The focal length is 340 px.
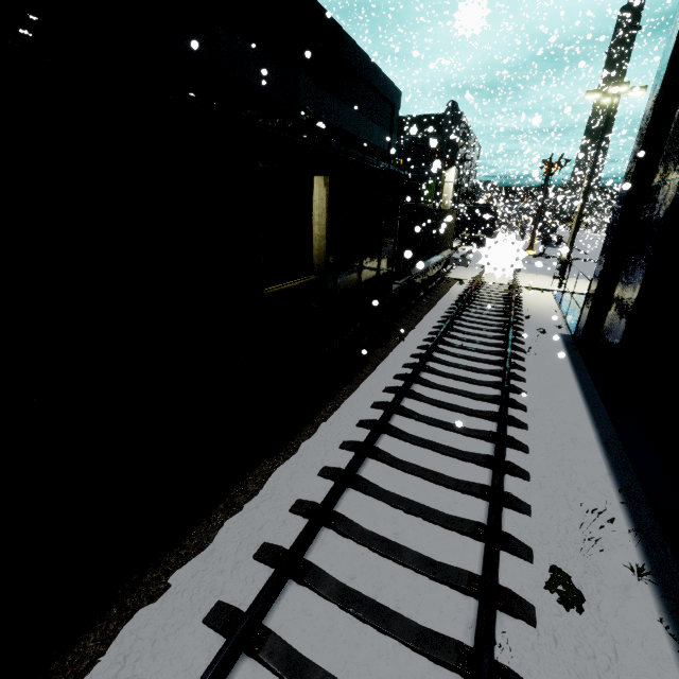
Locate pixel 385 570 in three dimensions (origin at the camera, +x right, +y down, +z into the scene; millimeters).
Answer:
(547, 2735, 4023)

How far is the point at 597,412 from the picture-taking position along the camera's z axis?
7727 millimetres

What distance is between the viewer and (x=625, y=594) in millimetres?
3975

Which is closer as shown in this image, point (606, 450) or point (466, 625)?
point (466, 625)

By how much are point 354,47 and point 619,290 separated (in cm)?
1494

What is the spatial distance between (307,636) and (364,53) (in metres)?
21.1

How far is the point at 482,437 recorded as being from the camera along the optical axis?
251 inches

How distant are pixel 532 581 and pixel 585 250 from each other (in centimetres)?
5181

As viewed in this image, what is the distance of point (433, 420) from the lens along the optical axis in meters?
6.84

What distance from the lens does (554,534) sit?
461 cm

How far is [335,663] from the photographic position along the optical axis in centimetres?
316

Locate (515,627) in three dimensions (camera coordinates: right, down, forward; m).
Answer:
(1.80, 2.95, 3.48)

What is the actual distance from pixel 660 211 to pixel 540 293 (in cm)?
1146

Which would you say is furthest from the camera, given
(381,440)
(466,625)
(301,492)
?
(381,440)

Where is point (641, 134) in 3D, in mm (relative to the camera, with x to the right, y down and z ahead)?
(8495, -5778, 9555)

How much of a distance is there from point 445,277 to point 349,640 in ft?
68.9

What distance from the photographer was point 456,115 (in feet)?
131

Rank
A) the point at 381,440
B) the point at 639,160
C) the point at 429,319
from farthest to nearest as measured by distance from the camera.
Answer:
the point at 429,319
the point at 639,160
the point at 381,440

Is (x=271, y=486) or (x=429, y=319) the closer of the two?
(x=271, y=486)

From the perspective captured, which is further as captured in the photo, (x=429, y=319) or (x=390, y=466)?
(x=429, y=319)

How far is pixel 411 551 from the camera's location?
4.19 metres

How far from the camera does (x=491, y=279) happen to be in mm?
22000

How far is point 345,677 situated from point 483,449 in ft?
13.5
